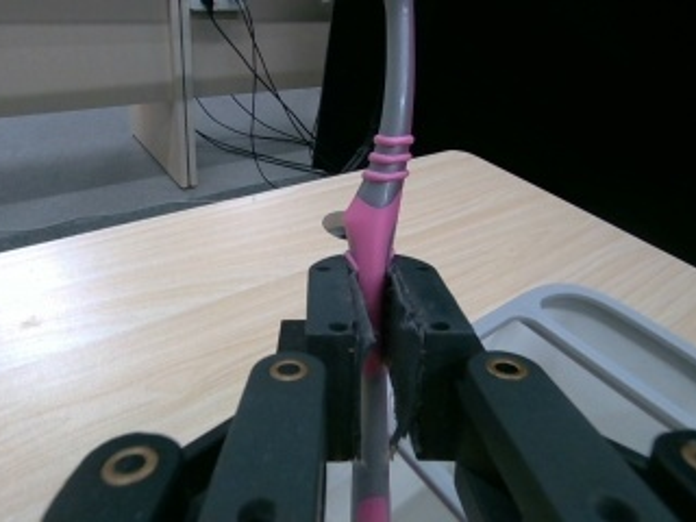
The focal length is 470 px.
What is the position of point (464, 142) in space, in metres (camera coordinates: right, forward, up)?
(0.278, 1.144, 0.285)

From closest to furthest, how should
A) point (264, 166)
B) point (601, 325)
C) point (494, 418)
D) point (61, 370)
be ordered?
point (494, 418)
point (601, 325)
point (61, 370)
point (264, 166)

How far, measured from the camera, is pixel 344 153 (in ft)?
5.172

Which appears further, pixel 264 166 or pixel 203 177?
pixel 264 166

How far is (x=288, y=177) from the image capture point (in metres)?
1.801

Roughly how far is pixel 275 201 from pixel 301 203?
0.025 m

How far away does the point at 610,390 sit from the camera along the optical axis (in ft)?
0.526

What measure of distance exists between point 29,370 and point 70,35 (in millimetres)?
1277

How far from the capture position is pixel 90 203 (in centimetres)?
149.0

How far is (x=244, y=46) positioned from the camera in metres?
1.494

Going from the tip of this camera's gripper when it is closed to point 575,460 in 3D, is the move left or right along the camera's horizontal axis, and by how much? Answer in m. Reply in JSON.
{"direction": "right", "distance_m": 0.020}

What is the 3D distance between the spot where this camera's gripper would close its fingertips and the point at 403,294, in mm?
23

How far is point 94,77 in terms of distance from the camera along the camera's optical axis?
128.6 cm

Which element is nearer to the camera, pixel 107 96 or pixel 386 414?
pixel 386 414

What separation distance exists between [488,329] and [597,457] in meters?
0.114

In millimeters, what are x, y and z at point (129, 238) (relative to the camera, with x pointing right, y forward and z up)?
(-172, 363, 18)

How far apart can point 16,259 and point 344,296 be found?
1.076 ft

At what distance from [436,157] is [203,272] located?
1.151 ft

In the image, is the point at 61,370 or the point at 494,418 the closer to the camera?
the point at 494,418

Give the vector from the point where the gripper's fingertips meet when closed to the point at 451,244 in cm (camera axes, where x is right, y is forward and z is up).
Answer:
(8.6, 31.2, 2.2)

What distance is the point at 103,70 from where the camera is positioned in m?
1.289

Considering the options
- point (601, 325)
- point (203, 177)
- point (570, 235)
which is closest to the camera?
point (601, 325)

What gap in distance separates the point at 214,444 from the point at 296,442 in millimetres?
16

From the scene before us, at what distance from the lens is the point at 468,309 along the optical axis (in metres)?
0.355

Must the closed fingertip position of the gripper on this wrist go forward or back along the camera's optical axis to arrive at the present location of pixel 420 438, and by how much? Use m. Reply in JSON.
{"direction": "back", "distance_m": 0.036}

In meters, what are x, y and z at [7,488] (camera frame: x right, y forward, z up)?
(-0.150, 0.201, -0.100)

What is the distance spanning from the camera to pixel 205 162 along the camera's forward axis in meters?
1.817
